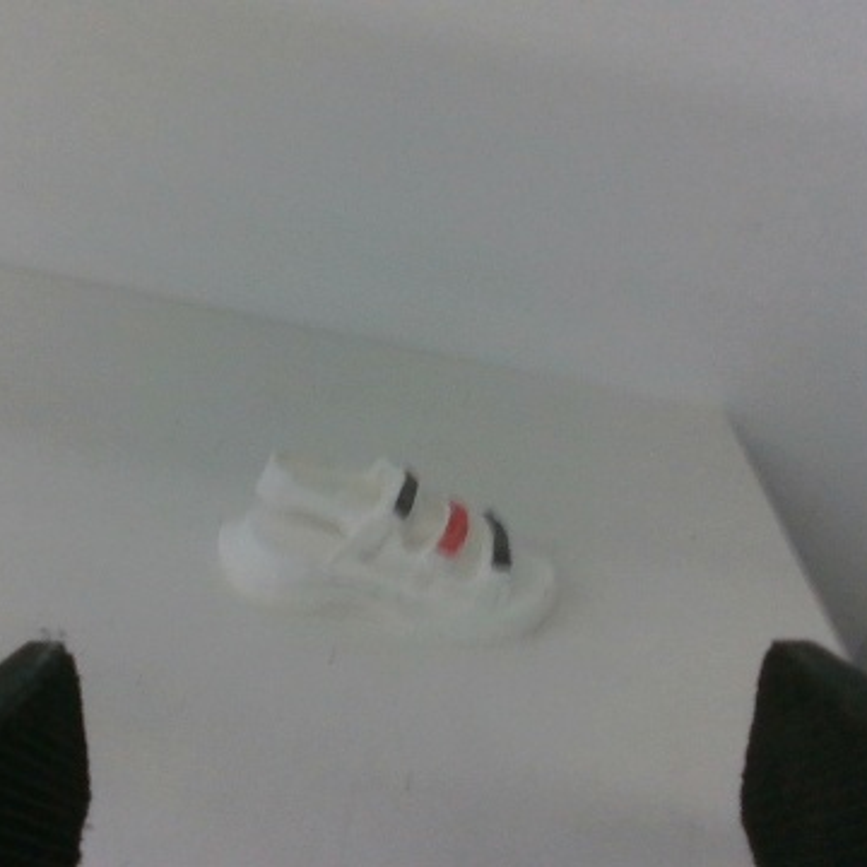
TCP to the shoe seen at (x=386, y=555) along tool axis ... 26.9cm
